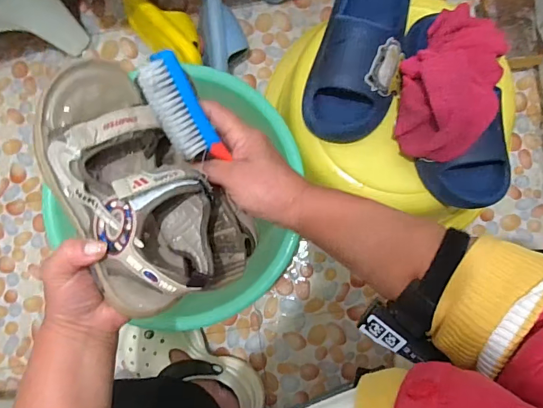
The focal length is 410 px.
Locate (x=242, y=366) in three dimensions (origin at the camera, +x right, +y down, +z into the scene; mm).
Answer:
(-49, 284, 703)

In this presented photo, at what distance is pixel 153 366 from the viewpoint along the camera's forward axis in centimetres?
67.2

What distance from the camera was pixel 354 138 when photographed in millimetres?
574

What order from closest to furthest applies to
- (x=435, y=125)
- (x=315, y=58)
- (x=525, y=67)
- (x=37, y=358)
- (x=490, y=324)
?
(x=490, y=324) → (x=37, y=358) → (x=435, y=125) → (x=315, y=58) → (x=525, y=67)

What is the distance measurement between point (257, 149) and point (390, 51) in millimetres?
291

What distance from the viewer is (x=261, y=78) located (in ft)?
2.600

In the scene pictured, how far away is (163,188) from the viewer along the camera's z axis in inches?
13.29

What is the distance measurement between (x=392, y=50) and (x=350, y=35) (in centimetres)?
6.1

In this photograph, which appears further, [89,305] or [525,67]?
[525,67]

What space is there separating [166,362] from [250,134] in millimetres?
471

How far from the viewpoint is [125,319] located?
1.257 feet

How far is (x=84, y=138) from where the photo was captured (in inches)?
12.99

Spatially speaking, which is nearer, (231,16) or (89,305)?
(89,305)

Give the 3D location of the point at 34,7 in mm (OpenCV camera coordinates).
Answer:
(-394, -327, 741)

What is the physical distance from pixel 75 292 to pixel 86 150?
0.119 metres

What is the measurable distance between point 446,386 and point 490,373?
92 millimetres

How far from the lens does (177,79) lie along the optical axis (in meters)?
0.335

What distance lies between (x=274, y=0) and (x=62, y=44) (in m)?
0.404

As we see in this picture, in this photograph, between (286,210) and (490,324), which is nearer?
(490,324)

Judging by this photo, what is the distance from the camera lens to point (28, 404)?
0.324m

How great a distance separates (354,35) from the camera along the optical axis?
0.526 m

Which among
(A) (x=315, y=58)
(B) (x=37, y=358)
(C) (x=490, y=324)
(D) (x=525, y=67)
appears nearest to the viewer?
(C) (x=490, y=324)

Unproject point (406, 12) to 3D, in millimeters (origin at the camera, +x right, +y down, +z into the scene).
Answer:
(195, -273, 593)
